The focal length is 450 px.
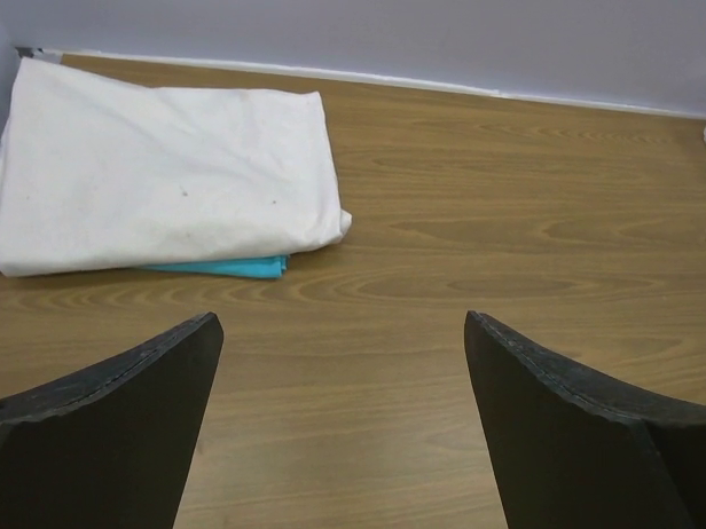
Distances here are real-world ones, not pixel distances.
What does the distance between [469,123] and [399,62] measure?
0.125 metres

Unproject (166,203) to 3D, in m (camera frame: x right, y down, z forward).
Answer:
(-0.159, -0.052, 0.385)

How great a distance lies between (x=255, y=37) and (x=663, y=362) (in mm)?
596

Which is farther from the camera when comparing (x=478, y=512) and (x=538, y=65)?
(x=538, y=65)

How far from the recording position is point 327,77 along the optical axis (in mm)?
591

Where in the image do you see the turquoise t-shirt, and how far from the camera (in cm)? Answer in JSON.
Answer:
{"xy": [225, 267], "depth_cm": 40.5}

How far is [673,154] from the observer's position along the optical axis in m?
0.660

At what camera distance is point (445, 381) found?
1.320 feet

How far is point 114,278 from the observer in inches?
15.43

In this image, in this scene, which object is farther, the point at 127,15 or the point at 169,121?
the point at 127,15

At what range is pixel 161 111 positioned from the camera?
18.04 inches

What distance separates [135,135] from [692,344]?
619 millimetres

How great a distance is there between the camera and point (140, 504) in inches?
3.75

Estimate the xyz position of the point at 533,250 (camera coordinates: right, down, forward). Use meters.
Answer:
(0.205, -0.016, 0.505)

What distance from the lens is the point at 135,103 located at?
0.454m

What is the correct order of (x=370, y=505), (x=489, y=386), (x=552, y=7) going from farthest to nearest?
1. (x=552, y=7)
2. (x=370, y=505)
3. (x=489, y=386)

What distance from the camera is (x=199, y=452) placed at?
33.5 cm

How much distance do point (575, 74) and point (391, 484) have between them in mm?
622
